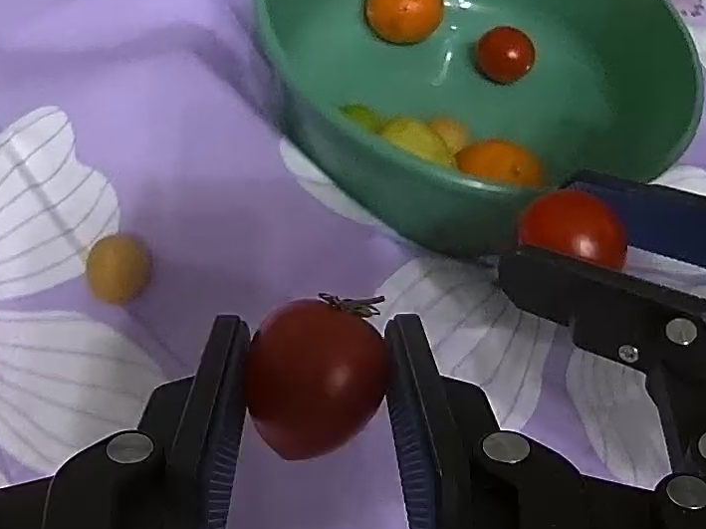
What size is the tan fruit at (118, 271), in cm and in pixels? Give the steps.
Actual span: about 2.8 cm
Endpoints: (118, 234), (118, 306)
Span in the image = 306 - 234 = 72 px
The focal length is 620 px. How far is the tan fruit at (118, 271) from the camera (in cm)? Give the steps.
Distance from the camera = focal length * actual span / span in the image = 620 * 2.8 / 72 = 24.1 cm
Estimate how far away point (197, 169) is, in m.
0.250
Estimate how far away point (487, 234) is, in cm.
22.0
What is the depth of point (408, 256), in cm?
22.4
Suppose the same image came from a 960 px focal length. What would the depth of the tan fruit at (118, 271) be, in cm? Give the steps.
Distance from the camera = focal length * actual span / span in the image = 960 * 2.8 / 72 = 37.3 cm
